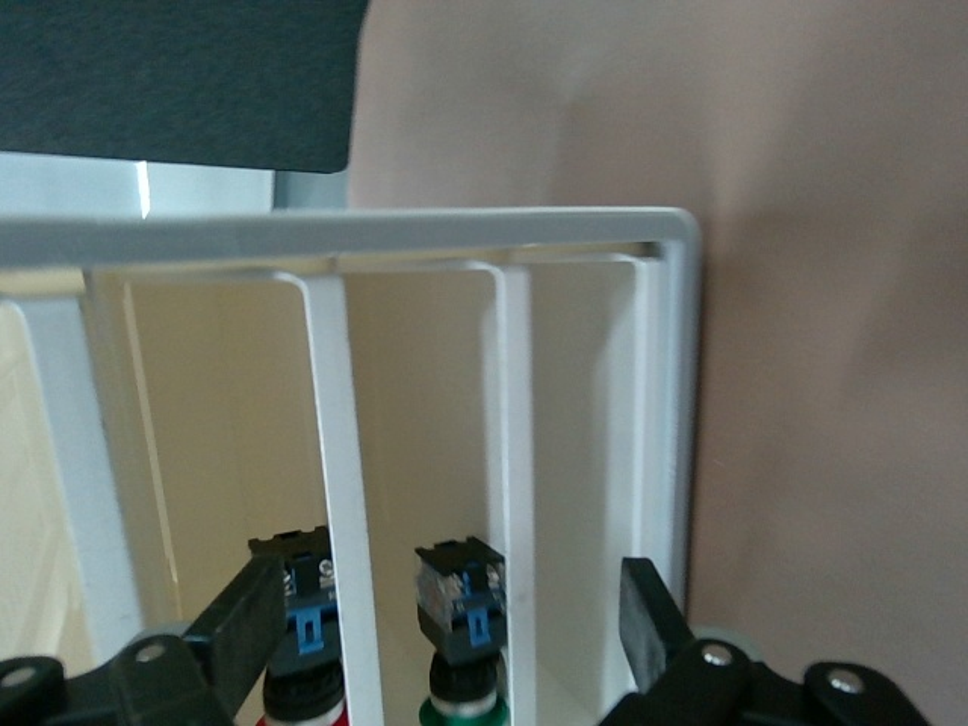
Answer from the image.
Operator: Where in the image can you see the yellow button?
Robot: There isn't a yellow button in this view.
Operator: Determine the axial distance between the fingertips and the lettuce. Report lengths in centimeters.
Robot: I don't see the lettuce anywhere in the frame.
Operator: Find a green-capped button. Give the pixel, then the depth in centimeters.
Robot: (457, 607), 23.3 cm
